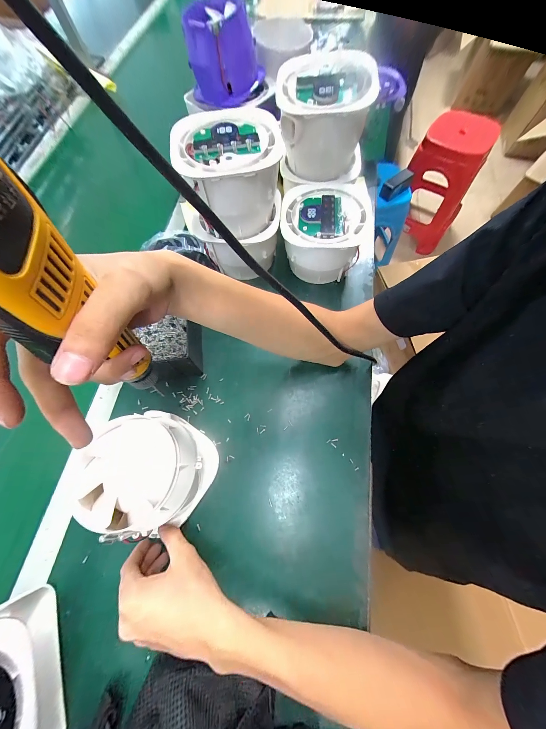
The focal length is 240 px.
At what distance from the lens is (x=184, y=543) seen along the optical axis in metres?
0.276

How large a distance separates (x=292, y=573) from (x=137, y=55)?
99.8 cm

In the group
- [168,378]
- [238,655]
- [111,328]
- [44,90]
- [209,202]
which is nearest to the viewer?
[111,328]

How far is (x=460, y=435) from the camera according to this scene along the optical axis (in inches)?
10.98

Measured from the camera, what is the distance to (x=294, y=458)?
34.4cm

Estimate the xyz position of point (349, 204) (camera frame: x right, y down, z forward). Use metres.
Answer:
(0.122, -0.255, 0.385)

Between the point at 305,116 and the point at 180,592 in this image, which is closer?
the point at 180,592

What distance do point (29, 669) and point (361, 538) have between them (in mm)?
368

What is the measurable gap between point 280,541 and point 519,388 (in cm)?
31.3

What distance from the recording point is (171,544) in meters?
0.273

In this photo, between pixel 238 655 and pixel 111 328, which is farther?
pixel 238 655

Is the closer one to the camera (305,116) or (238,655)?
(238,655)

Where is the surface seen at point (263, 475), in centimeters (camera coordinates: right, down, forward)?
(-1.3, 15.5, 33.9)

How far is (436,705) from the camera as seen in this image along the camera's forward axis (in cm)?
20.5

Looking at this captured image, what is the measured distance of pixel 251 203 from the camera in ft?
1.068

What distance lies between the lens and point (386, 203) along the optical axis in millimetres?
984

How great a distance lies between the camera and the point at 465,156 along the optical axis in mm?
1082

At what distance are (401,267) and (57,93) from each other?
1222mm

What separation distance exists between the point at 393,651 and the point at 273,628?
126 millimetres

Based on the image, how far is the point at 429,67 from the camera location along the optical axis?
158.9cm

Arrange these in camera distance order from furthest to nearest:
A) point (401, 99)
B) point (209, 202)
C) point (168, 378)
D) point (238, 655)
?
1. point (401, 99)
2. point (168, 378)
3. point (209, 202)
4. point (238, 655)

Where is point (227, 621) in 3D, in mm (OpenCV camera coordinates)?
(-41, 233, 219)

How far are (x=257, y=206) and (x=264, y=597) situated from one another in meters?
0.507
